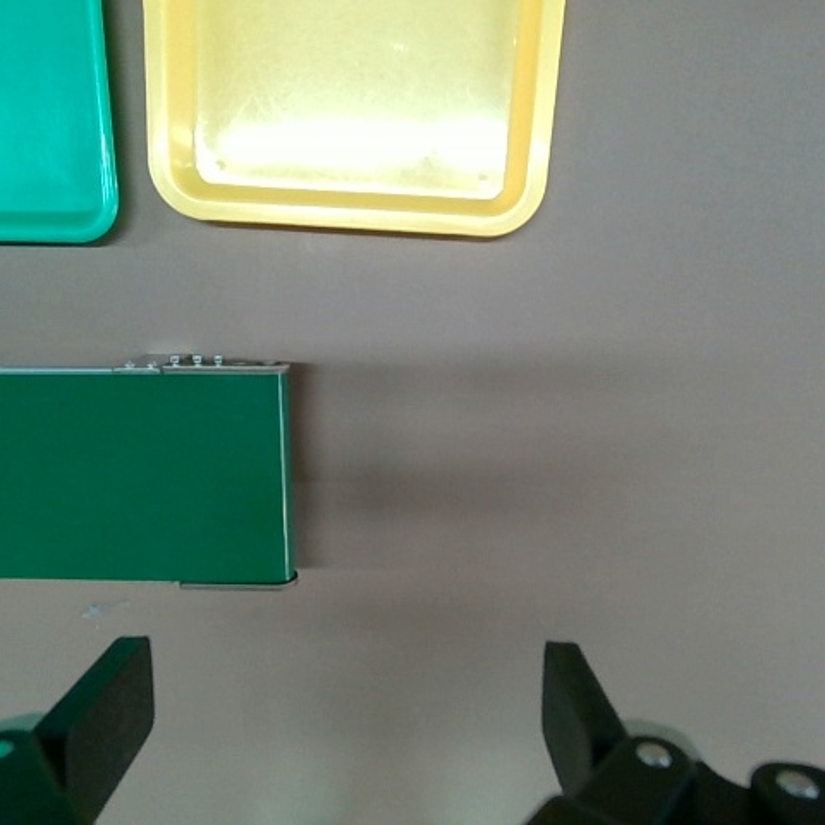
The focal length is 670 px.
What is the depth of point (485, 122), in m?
0.46
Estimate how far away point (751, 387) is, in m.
0.50
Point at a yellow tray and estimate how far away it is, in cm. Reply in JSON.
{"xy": [396, 116], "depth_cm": 45.6}
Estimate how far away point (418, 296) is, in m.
0.49
